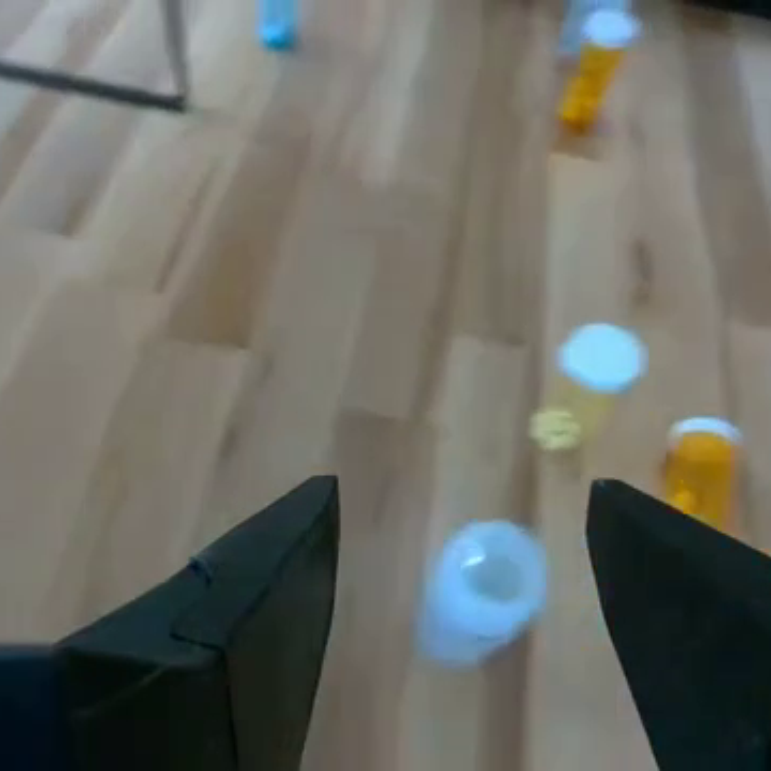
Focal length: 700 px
### Of the left or right border of the picture, which does the white cap near [602, 356] sit away from?
Left

### Would the right arm have the shorter reach to the yellowish bottle near [701, 440], if arms stood at the photo's left and right edges?
Yes

### For the white cap near [602, 356] to switch to the other side of the gripper, must it move right or left in the camera's view?
Left

### Hit the yellowish bottle near [701, 440] from its right side, as seen in the image: would it move toward the picture's middle?
Yes

